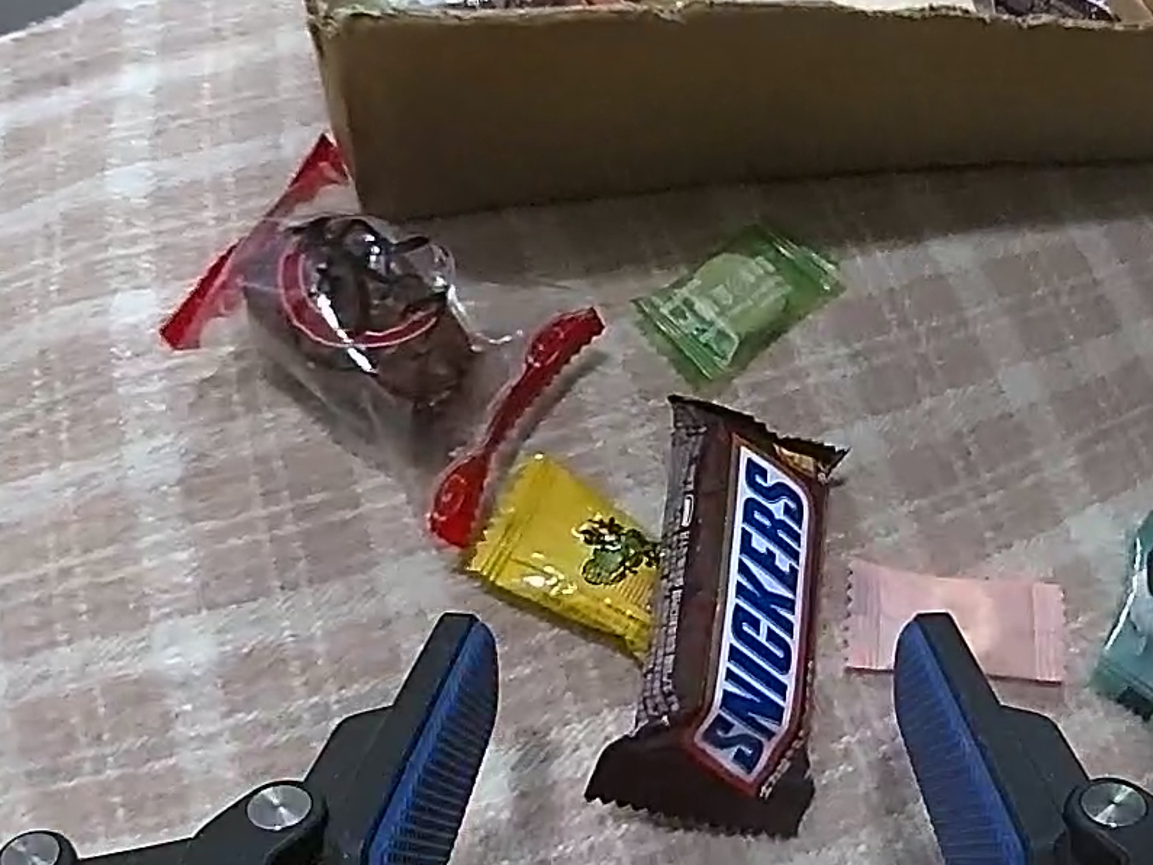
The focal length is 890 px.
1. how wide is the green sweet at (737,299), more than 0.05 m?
no
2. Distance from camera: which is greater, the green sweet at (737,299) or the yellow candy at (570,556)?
Checking the green sweet at (737,299) against the yellow candy at (570,556), the farther from the camera turns out to be the green sweet.
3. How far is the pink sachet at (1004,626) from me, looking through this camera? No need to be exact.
The distance from the camera to the pink sachet at (1004,626) is 0.17 m.
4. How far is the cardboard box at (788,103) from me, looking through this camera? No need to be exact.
The cardboard box at (788,103) has a depth from the camera of 0.19 m.
